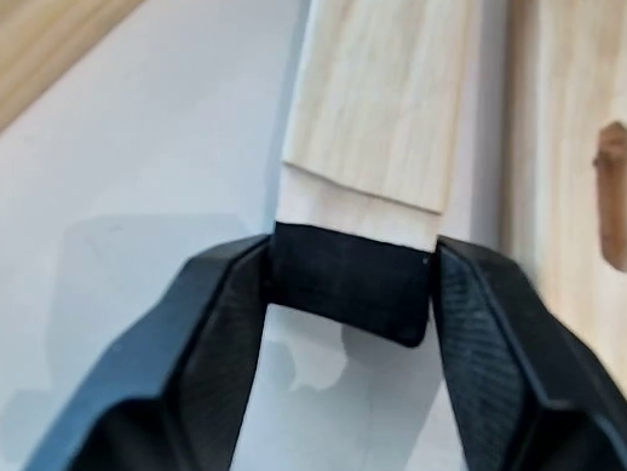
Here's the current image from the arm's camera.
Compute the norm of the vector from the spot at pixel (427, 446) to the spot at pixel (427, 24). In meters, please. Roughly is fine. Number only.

0.11

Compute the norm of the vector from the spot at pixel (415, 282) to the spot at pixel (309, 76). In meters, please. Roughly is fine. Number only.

0.06

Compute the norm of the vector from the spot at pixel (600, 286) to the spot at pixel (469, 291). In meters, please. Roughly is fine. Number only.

0.04

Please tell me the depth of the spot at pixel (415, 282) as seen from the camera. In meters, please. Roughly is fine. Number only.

0.08

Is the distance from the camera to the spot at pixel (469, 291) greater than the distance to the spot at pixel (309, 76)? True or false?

False

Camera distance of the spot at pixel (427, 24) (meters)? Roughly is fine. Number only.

0.10

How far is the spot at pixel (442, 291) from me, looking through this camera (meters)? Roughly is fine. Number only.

0.08

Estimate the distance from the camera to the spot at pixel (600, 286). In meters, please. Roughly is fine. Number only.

0.08

